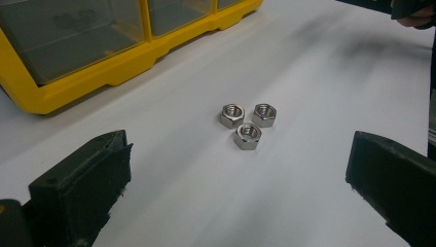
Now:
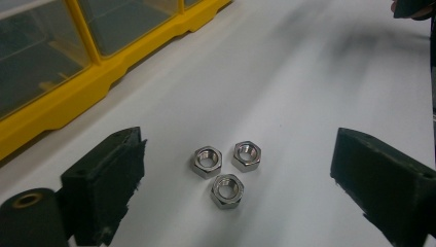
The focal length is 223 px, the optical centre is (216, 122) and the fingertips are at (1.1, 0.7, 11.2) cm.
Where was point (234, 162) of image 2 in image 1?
[254, 118]
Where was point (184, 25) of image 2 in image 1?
[216, 22]
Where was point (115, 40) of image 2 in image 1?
[165, 24]
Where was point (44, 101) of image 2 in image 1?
[107, 62]
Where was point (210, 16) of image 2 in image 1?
[236, 20]
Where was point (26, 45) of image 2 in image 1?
[95, 25]
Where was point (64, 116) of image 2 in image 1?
[119, 77]
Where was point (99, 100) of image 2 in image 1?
[145, 70]
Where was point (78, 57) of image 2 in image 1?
[134, 35]
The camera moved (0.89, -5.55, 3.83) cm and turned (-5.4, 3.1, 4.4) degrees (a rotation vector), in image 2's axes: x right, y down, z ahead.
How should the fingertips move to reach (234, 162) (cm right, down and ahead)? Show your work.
Match in image 1: (254, 118)
Lens distortion: small
Without the rotation = (254, 118) rotated by (5.4, -3.1, -4.4) degrees = (241, 95)
Disparity in y = 95 - 162 = -67 px
Pixels from centre = 95 - 122 = -27 px
Depth = (focal length × move down - pixels from centre × move ahead) / disparity = (223 × (-5.55) - (-27) × 3.83) / (-67) = (-1237.65 - (-103.41)) / (-67) = -1134.24 / (-67) = 16.9 cm
Right of the camera = (x - centre x) × depth / focal length = (234 - 216) × 16.9 / 223 = 1.4 cm
Down from the camera = (y - centre y) × depth / focal length = (162 - 122) × 16.9 / 223 = 3.0 cm
From the fingertips = (right, down, depth) - fingertips = (1.4, 3.0, 16.9) - (1.1, 0.7, 11.2) = (0.3, 2.3, 5.7) cm
If I closed now, would that point be between the fingertips? no
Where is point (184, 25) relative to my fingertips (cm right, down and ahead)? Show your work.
Match in image 1: (216, 22)
Lens distortion: small
Without the rotation = (216, 22) rotated by (5.4, -3.1, -4.4) degrees = (195, -4)
Disparity in y = -4 - 25 = -29 px
Pixels from centre = -4 - 122 = -126 px
Depth = (focal length × move down - pixels from centre × move ahead) / disparity = (223 × (-5.55) - (-126) × 3.83) / (-29) = (-1237.65 - (-482.58)) / (-29) = -755.07 / (-29) = 26.0 cm
Right of the camera ≈ -3.8 cm
Down from the camera ≈ -11.5 cm
From the fingertips = (right, down, depth) - fingertips = (-3.8, -11.5, 26.0) - (1.1, 0.7, 11.2) = (-4.9, -12.2, 14.8) cm
If I closed now, would that point be between the fingertips? no
